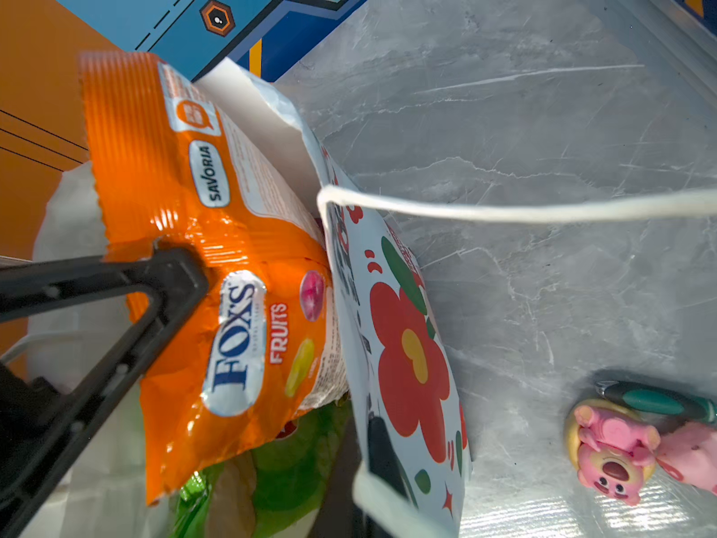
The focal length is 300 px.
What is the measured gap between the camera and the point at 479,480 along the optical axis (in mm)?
277

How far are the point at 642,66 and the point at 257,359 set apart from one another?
407 millimetres

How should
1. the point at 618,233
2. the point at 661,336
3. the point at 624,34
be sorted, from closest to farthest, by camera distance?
the point at 661,336, the point at 618,233, the point at 624,34

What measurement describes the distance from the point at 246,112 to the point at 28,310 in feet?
0.30

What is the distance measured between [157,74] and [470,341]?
0.30 m

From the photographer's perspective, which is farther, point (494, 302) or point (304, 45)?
point (304, 45)

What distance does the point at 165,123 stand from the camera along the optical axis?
0.09m

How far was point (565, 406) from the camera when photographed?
0.26 m

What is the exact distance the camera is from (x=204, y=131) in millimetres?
97

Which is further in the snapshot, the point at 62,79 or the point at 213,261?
the point at 62,79

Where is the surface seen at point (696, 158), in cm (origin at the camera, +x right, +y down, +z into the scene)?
(28.5, -8.7, 24.5)

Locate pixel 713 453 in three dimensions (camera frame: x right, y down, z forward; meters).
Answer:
(0.229, 0.111, 0.192)

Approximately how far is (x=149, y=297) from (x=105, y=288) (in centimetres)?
1.0

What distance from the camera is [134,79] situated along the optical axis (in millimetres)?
93

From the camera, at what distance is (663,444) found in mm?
212

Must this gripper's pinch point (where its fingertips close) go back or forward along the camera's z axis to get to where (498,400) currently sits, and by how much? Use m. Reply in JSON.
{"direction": "forward", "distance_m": 0.186}

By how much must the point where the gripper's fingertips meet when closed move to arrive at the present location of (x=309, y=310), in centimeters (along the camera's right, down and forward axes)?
(-1.9, -3.4, 1.5)

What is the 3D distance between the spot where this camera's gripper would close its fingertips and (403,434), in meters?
0.03

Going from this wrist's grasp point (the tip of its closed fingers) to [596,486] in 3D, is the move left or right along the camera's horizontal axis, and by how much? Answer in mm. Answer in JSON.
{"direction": "right", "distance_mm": 170}

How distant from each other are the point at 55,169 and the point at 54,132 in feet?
0.28

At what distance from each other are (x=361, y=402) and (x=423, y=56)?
17.17 inches

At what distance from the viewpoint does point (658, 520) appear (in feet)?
0.72

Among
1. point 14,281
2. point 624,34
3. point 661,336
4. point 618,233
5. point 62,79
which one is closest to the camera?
point 14,281

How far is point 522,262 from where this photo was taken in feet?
0.96

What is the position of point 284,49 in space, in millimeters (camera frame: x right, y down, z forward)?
(-124, -347, 501)

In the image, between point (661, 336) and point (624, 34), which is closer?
point (661, 336)

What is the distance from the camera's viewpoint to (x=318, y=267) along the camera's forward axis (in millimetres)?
112
